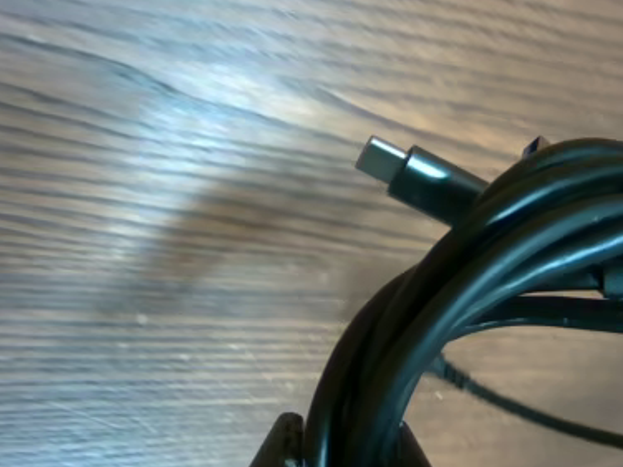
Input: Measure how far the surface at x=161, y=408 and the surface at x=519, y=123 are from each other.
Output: 18.1 cm
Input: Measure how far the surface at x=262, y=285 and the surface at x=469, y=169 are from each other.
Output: 9.8 cm
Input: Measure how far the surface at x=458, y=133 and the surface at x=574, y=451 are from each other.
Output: 18.2 cm
